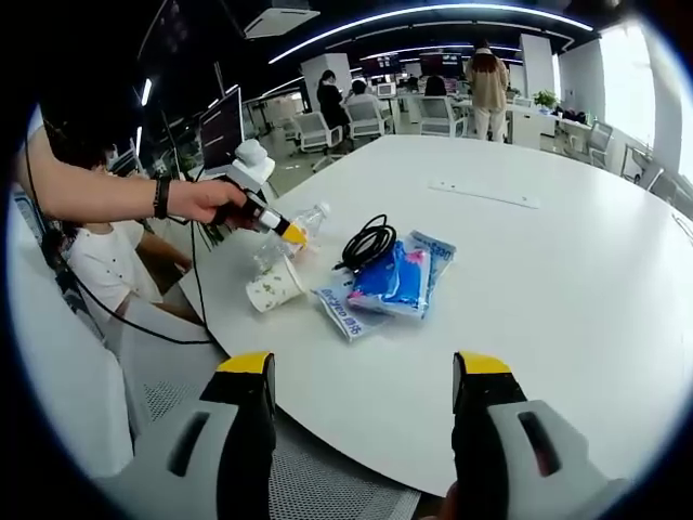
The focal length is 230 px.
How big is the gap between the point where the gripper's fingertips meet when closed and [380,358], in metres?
0.148

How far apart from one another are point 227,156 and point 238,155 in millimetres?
382

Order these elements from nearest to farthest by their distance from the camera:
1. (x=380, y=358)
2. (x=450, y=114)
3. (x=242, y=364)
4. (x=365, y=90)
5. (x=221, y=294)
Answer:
1. (x=242, y=364)
2. (x=380, y=358)
3. (x=221, y=294)
4. (x=450, y=114)
5. (x=365, y=90)

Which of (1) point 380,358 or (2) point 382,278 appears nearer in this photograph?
(1) point 380,358

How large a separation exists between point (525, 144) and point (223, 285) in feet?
10.917

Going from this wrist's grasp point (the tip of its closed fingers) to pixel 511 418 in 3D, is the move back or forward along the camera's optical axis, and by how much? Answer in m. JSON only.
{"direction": "back", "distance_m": 0.081}

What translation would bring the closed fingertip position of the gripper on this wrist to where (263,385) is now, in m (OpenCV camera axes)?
(-0.050, 0.000, -0.050)

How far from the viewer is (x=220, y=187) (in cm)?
28.9

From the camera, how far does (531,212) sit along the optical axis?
403 millimetres

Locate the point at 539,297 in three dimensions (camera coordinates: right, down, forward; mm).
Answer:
(269, 66, 254)

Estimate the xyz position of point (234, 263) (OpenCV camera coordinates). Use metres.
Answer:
(-0.282, 0.025, 0.474)

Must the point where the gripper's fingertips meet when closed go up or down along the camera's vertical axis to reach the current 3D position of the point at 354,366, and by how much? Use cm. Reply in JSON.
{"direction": "down", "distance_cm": 8.2}

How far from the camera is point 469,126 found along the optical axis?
231.4cm

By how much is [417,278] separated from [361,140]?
3.108m

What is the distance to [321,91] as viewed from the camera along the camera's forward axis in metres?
2.659

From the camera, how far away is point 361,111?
2.615 meters

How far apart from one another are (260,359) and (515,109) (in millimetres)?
3292

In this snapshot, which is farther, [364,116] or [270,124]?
[270,124]

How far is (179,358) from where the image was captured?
219 mm

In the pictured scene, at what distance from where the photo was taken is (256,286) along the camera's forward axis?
0.320 metres

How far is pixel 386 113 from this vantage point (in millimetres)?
2961

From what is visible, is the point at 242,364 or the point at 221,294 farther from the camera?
the point at 221,294

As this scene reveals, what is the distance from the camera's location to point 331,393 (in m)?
0.229

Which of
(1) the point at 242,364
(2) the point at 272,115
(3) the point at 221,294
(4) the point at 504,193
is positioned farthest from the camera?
(2) the point at 272,115

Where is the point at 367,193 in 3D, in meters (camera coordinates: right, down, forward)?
(0.028, -0.159, 0.600)

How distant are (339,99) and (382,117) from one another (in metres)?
0.712

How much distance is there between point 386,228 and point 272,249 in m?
0.208
